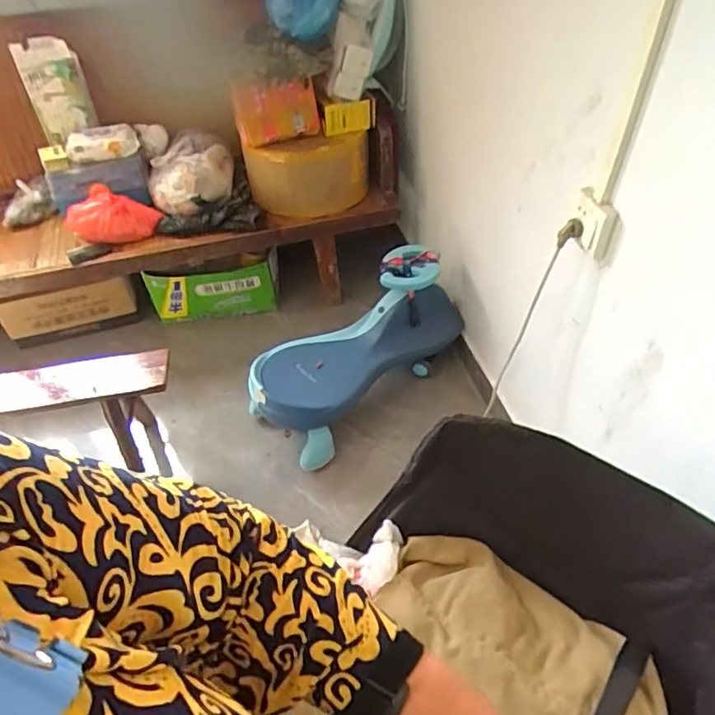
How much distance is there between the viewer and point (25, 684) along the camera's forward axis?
0.158m

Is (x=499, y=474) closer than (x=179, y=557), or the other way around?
(x=179, y=557)

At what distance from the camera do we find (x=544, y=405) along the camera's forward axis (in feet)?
4.295

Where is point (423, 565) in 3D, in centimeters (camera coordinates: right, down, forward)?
(10.3, 32.4, 88.3)

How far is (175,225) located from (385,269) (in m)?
0.676

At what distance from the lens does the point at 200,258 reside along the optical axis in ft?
5.685

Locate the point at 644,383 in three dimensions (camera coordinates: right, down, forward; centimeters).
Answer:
(49.4, 4.5, 97.6)

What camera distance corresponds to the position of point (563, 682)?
2.483 ft

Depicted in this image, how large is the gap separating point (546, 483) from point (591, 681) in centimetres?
26.5

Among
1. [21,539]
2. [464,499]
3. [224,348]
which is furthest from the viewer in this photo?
[224,348]

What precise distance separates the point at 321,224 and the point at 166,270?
0.508 m

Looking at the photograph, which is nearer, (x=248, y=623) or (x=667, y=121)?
(x=248, y=623)

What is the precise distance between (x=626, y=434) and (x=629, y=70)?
24.83 inches

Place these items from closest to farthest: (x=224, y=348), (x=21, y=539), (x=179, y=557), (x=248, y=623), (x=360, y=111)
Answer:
(x=21, y=539) → (x=179, y=557) → (x=248, y=623) → (x=360, y=111) → (x=224, y=348)

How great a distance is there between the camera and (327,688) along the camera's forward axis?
0.334 metres

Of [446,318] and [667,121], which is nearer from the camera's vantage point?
[667,121]

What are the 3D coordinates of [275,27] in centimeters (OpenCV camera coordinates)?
(-22.1, -88.9, 152.6)

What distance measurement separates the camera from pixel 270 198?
6.084 ft

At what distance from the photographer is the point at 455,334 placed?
1.697 meters

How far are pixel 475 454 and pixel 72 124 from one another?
1.652 metres

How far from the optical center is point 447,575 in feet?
2.875

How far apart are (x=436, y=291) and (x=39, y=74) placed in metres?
1.342

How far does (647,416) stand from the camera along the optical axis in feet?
3.293
